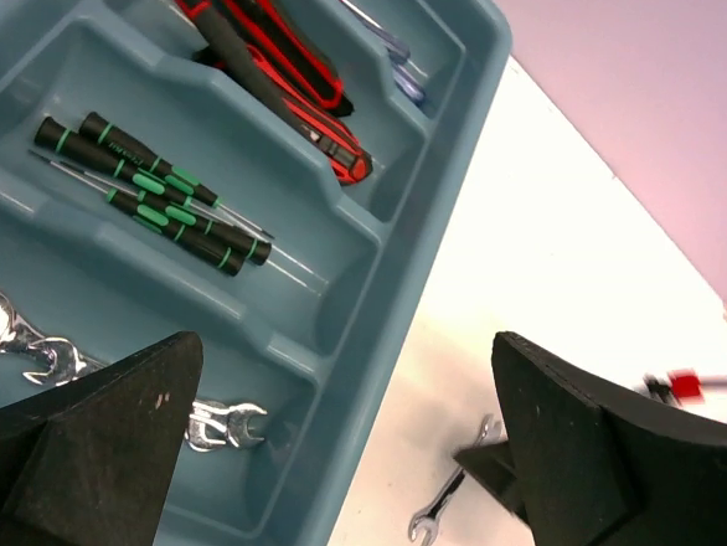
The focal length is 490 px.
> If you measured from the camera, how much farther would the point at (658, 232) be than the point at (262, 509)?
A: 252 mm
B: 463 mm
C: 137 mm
B
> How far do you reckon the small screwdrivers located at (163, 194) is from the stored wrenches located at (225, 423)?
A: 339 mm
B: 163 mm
B
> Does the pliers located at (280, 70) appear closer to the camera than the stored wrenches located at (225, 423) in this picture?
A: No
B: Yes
A
